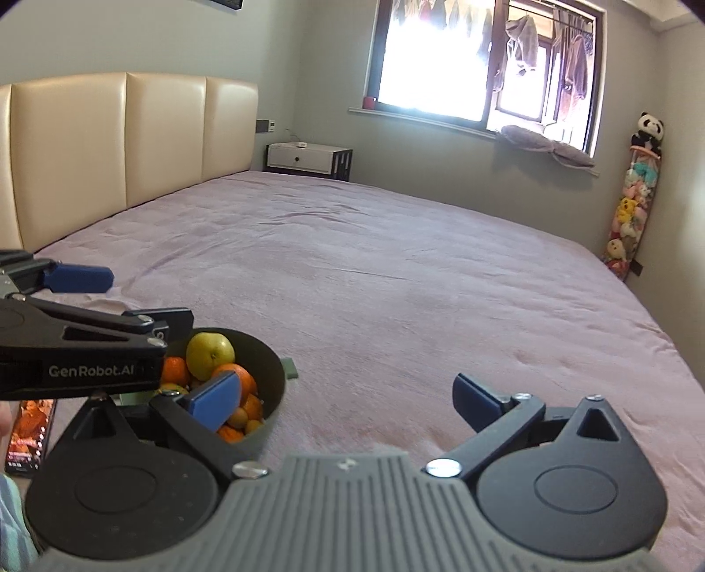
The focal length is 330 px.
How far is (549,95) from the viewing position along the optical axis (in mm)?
2299

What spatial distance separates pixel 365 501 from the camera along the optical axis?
0.05m

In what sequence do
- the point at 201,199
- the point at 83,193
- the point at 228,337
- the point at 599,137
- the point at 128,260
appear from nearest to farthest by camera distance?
the point at 228,337
the point at 128,260
the point at 83,193
the point at 201,199
the point at 599,137

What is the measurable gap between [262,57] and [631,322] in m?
2.21

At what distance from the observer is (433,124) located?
6.491 ft

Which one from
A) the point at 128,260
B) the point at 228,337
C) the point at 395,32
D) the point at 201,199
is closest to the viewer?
the point at 228,337

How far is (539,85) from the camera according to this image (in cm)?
230.5

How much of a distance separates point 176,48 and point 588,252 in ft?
6.86

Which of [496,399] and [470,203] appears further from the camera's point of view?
[470,203]

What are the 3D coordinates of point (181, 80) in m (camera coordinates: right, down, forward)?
(-0.667, -0.866, 0.982)

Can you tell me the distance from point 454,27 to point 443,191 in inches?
61.35

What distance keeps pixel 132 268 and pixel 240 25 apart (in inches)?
59.78

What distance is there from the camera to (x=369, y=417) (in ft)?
1.32

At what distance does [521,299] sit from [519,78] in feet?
9.42

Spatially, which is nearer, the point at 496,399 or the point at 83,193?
the point at 496,399

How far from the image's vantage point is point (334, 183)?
1.59m

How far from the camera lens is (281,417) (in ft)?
1.27

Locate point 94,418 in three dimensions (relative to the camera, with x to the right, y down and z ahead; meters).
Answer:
(-0.070, 0.033, 0.066)

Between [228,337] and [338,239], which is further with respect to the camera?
[338,239]

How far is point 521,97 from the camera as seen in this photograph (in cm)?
244.7

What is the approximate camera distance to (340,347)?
52.1 centimetres

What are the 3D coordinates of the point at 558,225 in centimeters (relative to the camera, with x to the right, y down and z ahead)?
(151.2, -52.0, 198.4)

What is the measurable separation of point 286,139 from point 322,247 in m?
1.71
